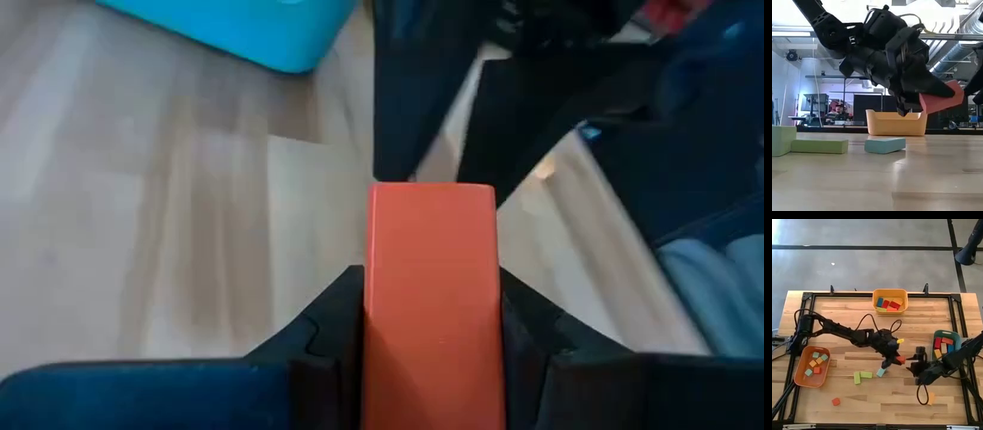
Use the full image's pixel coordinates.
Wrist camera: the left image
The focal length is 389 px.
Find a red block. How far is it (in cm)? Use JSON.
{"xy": [431, 298], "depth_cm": 8.2}
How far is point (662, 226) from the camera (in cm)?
66.9
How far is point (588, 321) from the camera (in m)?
0.243
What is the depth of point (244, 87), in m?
0.221
